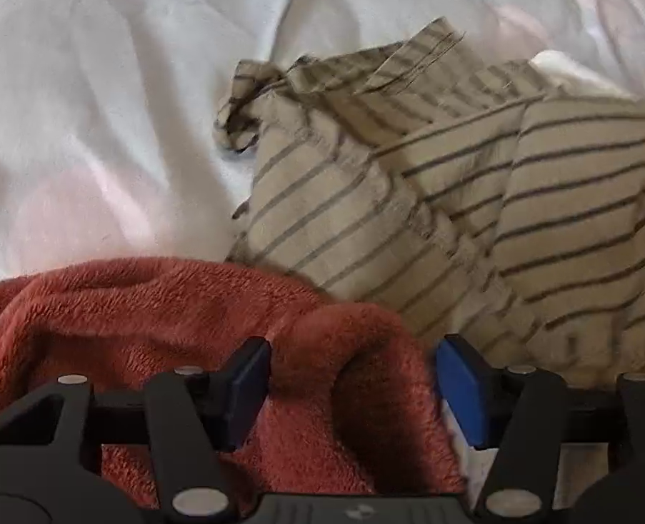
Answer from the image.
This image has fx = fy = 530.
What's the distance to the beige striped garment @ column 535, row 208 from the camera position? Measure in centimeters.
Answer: Looks like 16.0 centimeters.
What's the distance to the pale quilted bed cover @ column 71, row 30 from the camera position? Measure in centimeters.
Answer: Looks like 23.1 centimeters.
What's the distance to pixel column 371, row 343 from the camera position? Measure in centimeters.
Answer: Looks like 14.1 centimeters.
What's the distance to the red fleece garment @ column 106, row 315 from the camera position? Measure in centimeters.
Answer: Looks like 15.2 centimeters.
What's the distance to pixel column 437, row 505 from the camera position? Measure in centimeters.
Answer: Looks like 6.3 centimeters.
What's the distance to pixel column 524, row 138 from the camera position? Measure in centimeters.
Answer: Looks like 17.2 centimeters.
